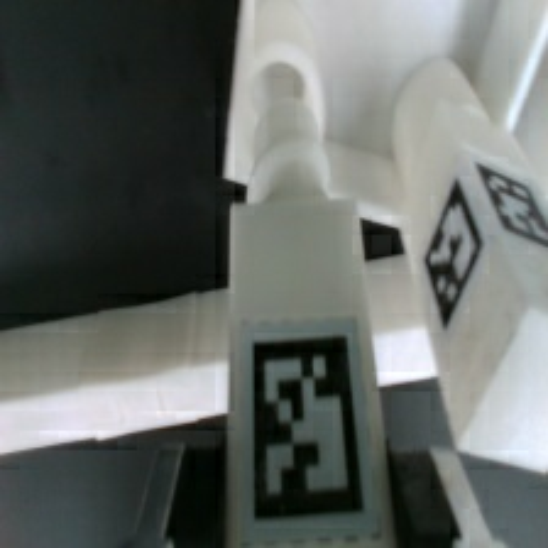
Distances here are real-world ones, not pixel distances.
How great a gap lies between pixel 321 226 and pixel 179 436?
18.6cm

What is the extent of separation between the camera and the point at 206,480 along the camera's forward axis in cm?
7.5

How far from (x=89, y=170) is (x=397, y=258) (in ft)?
0.491

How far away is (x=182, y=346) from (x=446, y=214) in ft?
0.398

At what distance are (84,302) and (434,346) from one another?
0.555ft

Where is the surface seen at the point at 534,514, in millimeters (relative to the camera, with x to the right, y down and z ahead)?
(195, 105, 293)

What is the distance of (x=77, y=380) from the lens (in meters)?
0.184

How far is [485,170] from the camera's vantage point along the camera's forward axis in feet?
0.399

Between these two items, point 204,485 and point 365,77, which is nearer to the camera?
point 204,485

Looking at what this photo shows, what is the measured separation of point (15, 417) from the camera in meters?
0.185

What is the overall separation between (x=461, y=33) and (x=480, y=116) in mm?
27

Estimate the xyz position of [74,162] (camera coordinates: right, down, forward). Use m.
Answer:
(-0.091, -0.027, 0.174)

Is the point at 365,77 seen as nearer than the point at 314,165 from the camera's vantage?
No

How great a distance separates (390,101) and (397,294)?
0.172 feet

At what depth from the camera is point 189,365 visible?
0.180 m

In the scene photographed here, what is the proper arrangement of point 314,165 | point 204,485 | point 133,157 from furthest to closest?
point 133,157
point 314,165
point 204,485

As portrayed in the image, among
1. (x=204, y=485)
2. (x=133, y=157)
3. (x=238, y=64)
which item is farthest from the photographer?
(x=133, y=157)

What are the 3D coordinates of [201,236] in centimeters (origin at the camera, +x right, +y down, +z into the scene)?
(-3.7, -0.9, 19.0)

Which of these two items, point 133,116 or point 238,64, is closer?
point 238,64

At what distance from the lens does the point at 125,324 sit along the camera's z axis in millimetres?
197

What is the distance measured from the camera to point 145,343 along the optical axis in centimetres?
18.9

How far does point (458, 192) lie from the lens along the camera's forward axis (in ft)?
0.400

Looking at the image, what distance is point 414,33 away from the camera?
0.157 meters
